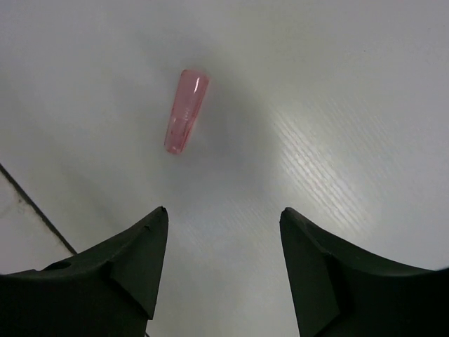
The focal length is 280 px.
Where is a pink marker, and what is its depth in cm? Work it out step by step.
Position in the image: (192, 86)
Edge pixels: (170, 152), (197, 71)
Size in the image = sqrt((197 - 170)^2 + (152 - 71)^2) = 85 px
True size ≈ 8.5 cm
Distance = focal length * true size / size in the image = 280 * 8.5 / 85 = 28.0 cm
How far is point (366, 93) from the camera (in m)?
0.264
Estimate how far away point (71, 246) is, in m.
0.323
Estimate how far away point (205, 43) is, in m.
0.272
